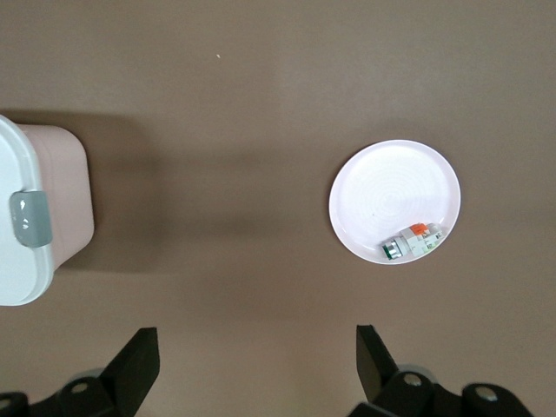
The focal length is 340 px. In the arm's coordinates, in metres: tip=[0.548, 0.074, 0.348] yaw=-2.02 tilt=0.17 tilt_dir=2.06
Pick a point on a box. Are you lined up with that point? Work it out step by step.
Box: pixel (27, 217)
Where the gripper would land: (294, 190)
Error right in the image: about -0.291 m
Error up in the image: about -0.002 m
Image right, in the arm's axes = (cos(yaw), sin(yaw)) = (cos(-2.02), sin(-2.02)) = (-0.434, -0.901)
Image up, in the arm's axes = (-sin(yaw), cos(yaw)) = (0.901, -0.434)
Move = error right * image right + error up * image up = -0.291 * (-0.434, -0.901) + (-0.002) * (0.901, -0.434) = (0.124, 0.263) m
Goal = tip + move = (0.548, 0.074) + (0.124, 0.263) = (0.672, 0.337) m
Distance to move = sqrt(0.124^2 + 0.263^2) = 0.291 m
Lined up (within 0.02 m)? 0.291 >= 0.02, so no
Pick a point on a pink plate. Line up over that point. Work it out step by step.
Pink plate: pixel (391, 195)
Where the gripper would land: (294, 190)
Error right in the image: about 0.143 m
Error up in the image: about -0.008 m
Image right, in the arm's axes = (cos(yaw), sin(yaw)) = (cos(-2.02), sin(-2.02)) = (-0.434, -0.901)
Image up, in the arm's axes = (-sin(yaw), cos(yaw)) = (0.901, -0.434)
Move = error right * image right + error up * image up = 0.143 * (-0.434, -0.901) + (-0.008) * (0.901, -0.434) = (-0.069, -0.125) m
Goal = tip + move = (0.548, 0.074) + (-0.069, -0.125) = (0.479, -0.051) m
Distance to move = sqrt((-0.069)^2 + (-0.125)^2) = 0.143 m
Lined up to begin with (within 0.02 m)? 0.143 >= 0.02, so no
